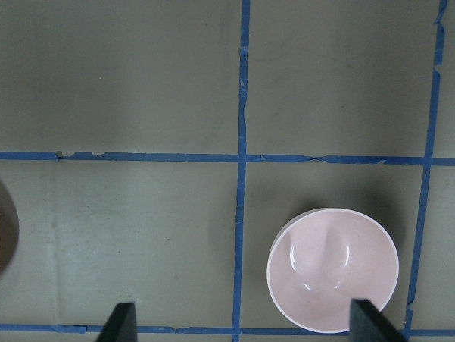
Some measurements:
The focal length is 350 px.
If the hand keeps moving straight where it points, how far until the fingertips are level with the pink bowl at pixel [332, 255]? 295mm
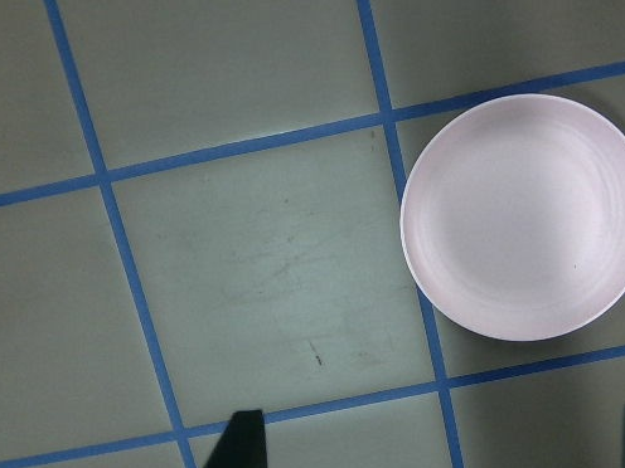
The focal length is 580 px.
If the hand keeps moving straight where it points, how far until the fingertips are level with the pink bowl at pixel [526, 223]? 326mm
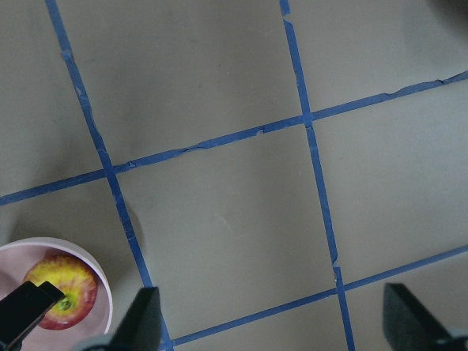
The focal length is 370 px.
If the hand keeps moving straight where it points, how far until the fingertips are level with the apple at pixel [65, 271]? 216mm
